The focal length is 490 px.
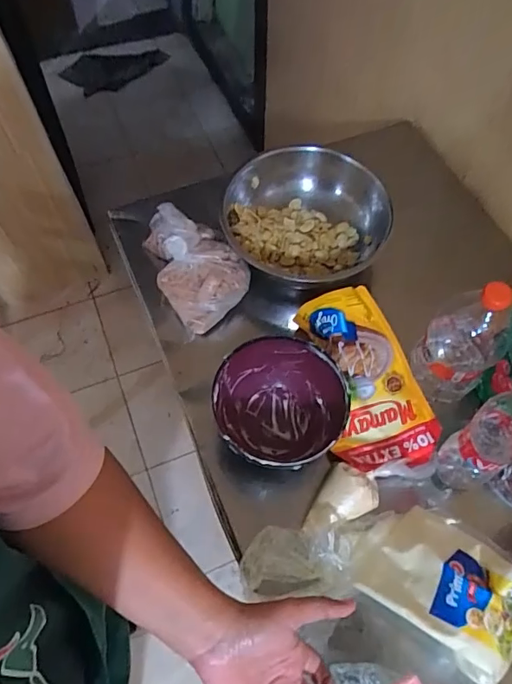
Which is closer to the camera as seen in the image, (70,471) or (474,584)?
(70,471)

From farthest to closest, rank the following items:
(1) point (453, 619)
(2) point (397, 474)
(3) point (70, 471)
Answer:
(2) point (397, 474) → (1) point (453, 619) → (3) point (70, 471)

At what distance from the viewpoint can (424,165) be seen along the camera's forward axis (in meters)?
0.90

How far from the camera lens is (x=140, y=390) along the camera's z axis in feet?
4.79

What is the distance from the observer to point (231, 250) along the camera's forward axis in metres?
0.72

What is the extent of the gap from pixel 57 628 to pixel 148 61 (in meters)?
2.57

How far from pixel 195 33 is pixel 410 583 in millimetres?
2552

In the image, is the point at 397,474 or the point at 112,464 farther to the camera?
the point at 397,474

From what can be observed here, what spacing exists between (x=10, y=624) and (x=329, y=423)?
427 mm

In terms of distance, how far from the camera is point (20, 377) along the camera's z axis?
29.6 centimetres

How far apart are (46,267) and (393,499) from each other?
128.7 cm

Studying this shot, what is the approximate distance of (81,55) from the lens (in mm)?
2298

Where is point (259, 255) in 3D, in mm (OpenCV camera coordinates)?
(5, -136, 772)

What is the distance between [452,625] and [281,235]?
22.43 inches

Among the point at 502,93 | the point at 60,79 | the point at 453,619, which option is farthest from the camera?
the point at 60,79

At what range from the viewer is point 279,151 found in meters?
0.82

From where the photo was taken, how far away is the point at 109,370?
4.861ft

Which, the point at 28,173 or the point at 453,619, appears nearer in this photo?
the point at 453,619

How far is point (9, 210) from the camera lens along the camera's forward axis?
133.8 cm

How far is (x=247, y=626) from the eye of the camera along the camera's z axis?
1.263 feet

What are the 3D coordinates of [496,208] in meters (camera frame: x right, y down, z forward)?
(0.422, -0.234, 0.853)

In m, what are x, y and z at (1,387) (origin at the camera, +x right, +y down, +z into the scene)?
(-0.148, 0.027, 0.285)

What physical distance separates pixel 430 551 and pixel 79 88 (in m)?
2.39
